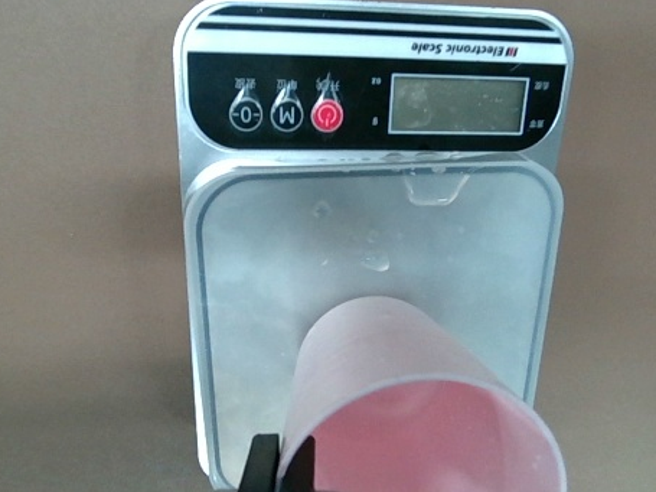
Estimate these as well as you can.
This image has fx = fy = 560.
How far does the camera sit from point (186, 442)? I'd estimate 26.3 centimetres.
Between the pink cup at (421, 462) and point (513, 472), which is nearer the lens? Point (513, 472) is nearer.
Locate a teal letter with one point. I don't see any teal letter in this image.
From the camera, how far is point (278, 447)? Estimated at 15.1 centimetres.
